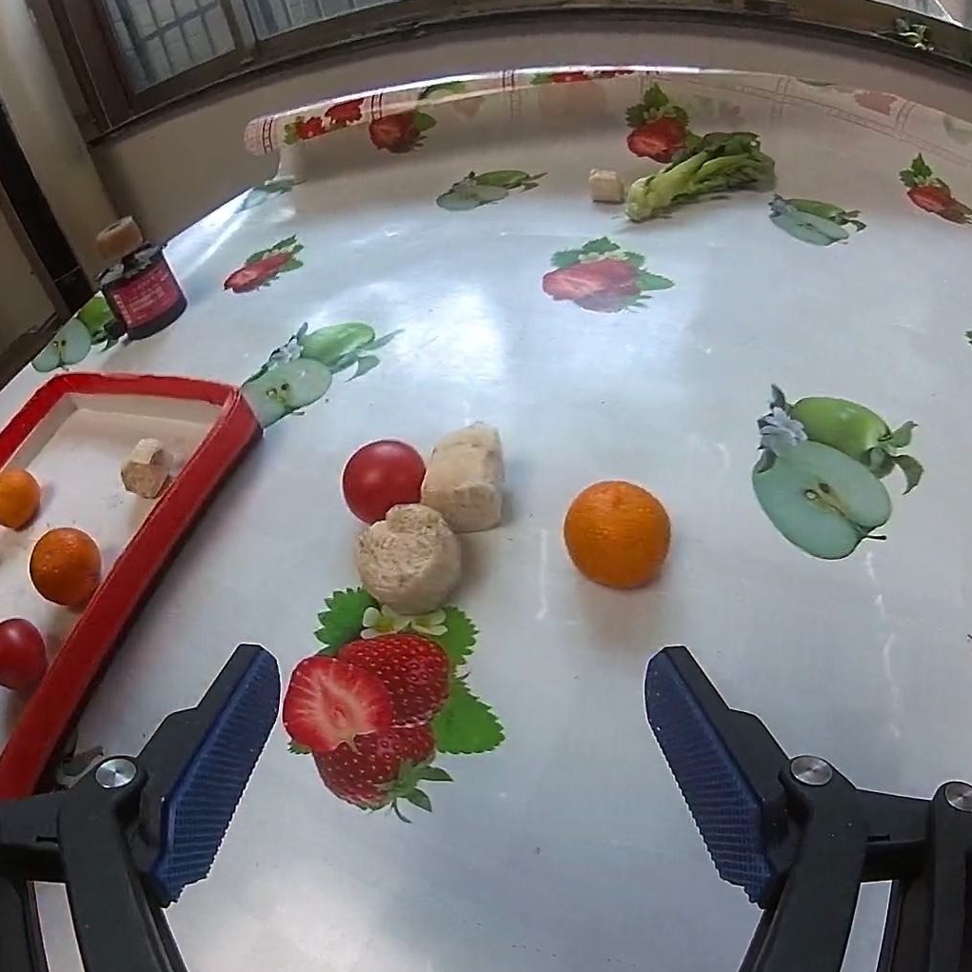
Looking at the gripper camera image, is the orange @ [615, 523] wider than 0.016 meters? Answer yes or no.
Yes

From the camera's view, to reach the red tomato @ [383, 475], which way must the orange @ [615, 523] travel horizontally?
Left

